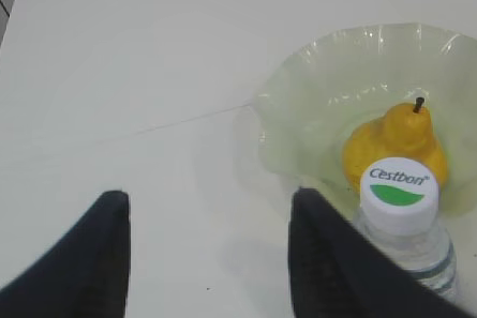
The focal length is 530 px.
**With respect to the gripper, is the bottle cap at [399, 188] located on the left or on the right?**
Right.

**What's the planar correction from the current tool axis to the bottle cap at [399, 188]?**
Right by 3.3 in, then down by 1.9 in.

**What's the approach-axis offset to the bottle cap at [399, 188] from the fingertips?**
3.8 in.

